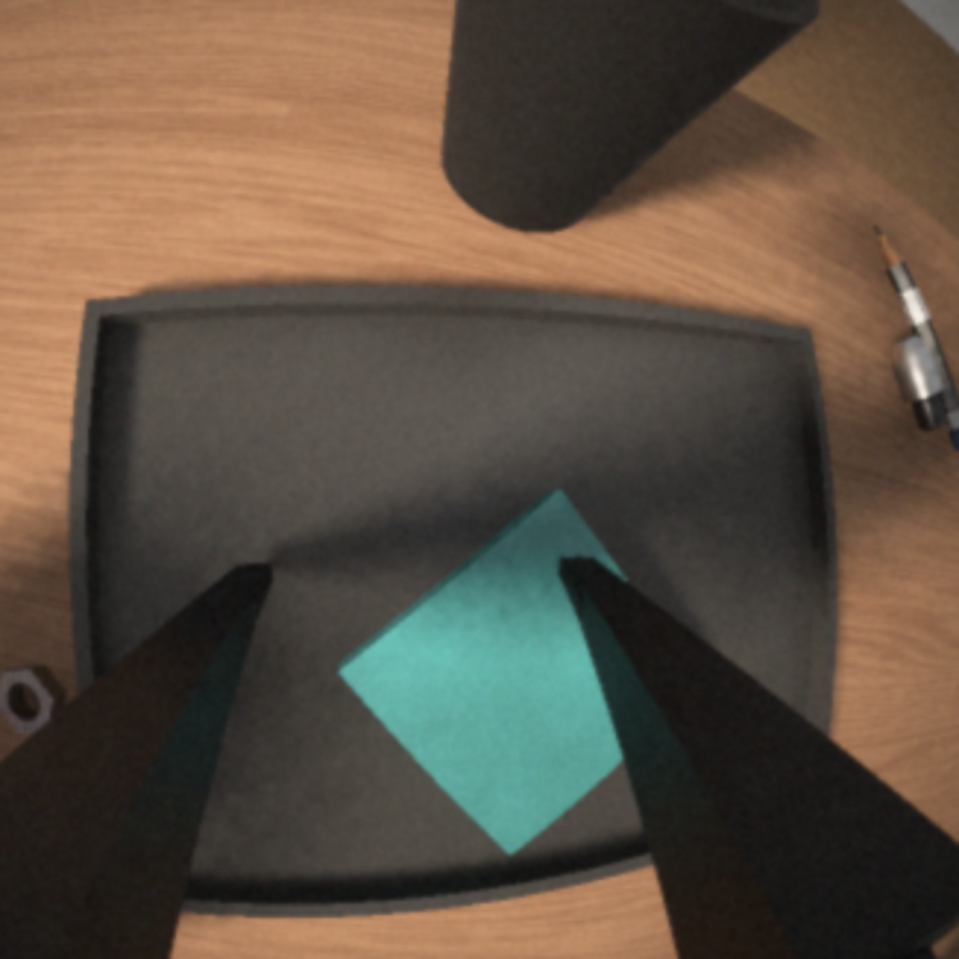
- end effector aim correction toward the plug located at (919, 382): 0.19 meters right, 0.04 meters up
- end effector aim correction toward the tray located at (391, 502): 0.01 meters left, 0.01 meters up
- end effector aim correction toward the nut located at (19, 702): 0.10 meters left, 0.03 meters down
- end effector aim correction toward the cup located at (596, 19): 0.03 meters right, 0.11 meters up
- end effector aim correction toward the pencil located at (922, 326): 0.22 meters right, 0.06 meters up
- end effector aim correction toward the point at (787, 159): 0.15 meters right, 0.12 meters up
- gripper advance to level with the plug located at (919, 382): 0.05 meters
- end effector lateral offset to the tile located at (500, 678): 0.02 meters right
